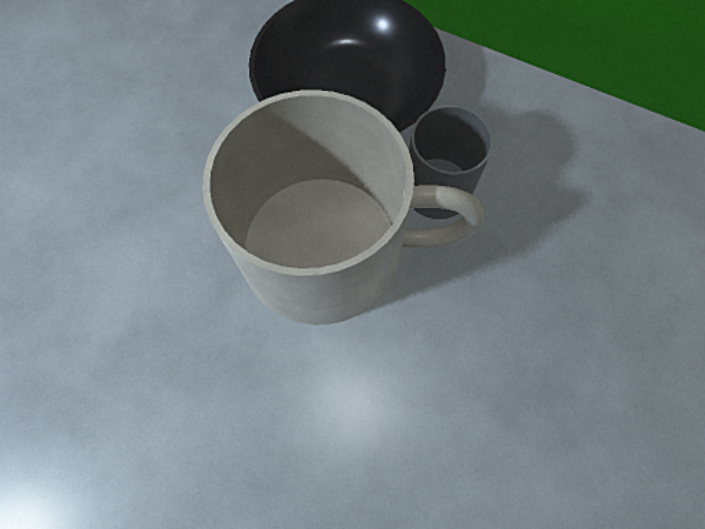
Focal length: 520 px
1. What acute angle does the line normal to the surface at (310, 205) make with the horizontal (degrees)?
90
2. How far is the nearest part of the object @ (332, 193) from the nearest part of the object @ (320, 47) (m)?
0.006
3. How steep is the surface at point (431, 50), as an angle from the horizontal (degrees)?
56
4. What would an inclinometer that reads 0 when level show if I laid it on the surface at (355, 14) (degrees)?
49
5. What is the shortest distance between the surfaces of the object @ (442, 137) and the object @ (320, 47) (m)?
0.010
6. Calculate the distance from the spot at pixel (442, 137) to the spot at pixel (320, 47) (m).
0.111
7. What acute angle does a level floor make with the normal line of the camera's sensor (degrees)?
69
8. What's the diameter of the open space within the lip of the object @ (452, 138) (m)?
0.038
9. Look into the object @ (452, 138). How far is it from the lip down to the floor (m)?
0.049
